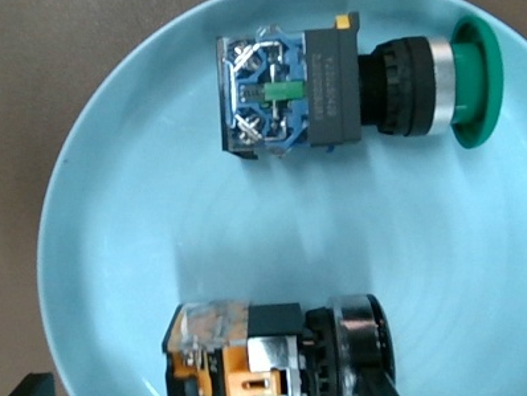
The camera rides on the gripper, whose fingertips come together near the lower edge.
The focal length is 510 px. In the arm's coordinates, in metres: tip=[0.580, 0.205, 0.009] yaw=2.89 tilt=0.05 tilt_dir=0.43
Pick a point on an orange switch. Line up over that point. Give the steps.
Orange switch: pixel (265, 375)
Where the gripper would land: (210, 381)
Gap right in the image ~ 0.018 m
Gap up in the image ~ 0.011 m
Image right, in the arm's axes = (cos(yaw), sin(yaw)) = (cos(2.89), sin(2.89)) = (-0.969, 0.249)
Image up, in the arm's axes = (-sin(yaw), cos(yaw)) = (-0.249, -0.969)
Move = gap right * image right + gap up * image up = 0.018 * (-0.969, 0.249) + 0.011 * (-0.249, -0.969) = (-0.020, -0.006) m
Target = tip + move = (0.580, 0.205) + (-0.020, -0.006) = (0.560, 0.199) m
Length of the move = sqrt((-0.020)**2 + (-0.006)**2) = 0.021 m
Lined up to begin with (within 0.02 m)? 0.021 >= 0.02, so no
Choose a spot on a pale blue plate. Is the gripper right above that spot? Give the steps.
Pale blue plate: pixel (119, 196)
Where the gripper would land: (210, 381)
Gap right in the image ~ -0.031 m
Gap up in the image ~ 0.058 m
Image right, in the arm's axes = (cos(yaw), sin(yaw)) = (cos(2.89), sin(2.89)) = (-0.969, 0.249)
Image up, in the arm's axes = (-sin(yaw), cos(yaw)) = (-0.249, -0.969)
Move = gap right * image right + gap up * image up = -0.031 * (-0.969, 0.249) + 0.058 * (-0.249, -0.969) = (0.016, -0.064) m
Target = tip + move = (0.580, 0.205) + (0.016, -0.064) = (0.596, 0.141) m
Length of the move = sqrt(0.016**2 + (-0.064)**2) = 0.066 m
Lined up (within 0.02 m)? 0.066 >= 0.02, so no
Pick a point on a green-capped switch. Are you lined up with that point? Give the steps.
Green-capped switch: pixel (344, 97)
Where the gripper would land: (210, 381)
Gap right in the image ~ 0.041 m
Gap up in the image ~ 0.089 m
Image right, in the arm's axes = (cos(yaw), sin(yaw)) = (cos(2.89), sin(2.89)) = (-0.969, 0.249)
Image up, in the arm's axes = (-sin(yaw), cos(yaw)) = (-0.249, -0.969)
Move = gap right * image right + gap up * image up = 0.041 * (-0.969, 0.249) + 0.089 * (-0.249, -0.969) = (-0.062, -0.076) m
Target = tip + move = (0.580, 0.205) + (-0.062, -0.076) = (0.518, 0.129) m
Length of the move = sqrt((-0.062)**2 + (-0.076)**2) = 0.098 m
Lined up (within 0.02 m)? 0.098 >= 0.02, so no
